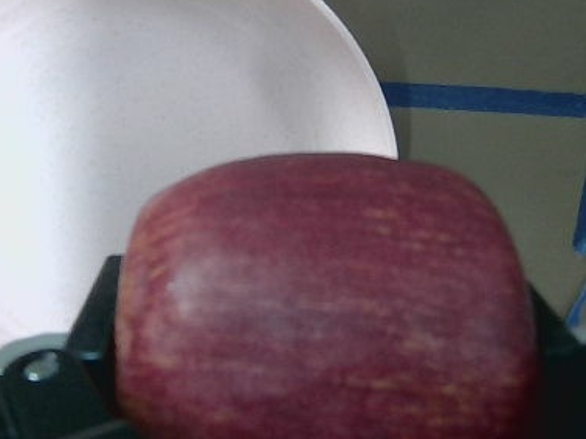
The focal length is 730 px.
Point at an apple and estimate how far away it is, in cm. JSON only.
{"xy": [326, 326], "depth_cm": 10.6}
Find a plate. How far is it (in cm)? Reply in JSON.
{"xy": [95, 61], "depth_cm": 27.4}
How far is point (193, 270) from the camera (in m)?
0.115
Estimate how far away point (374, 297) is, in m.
0.109
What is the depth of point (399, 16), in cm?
27.9
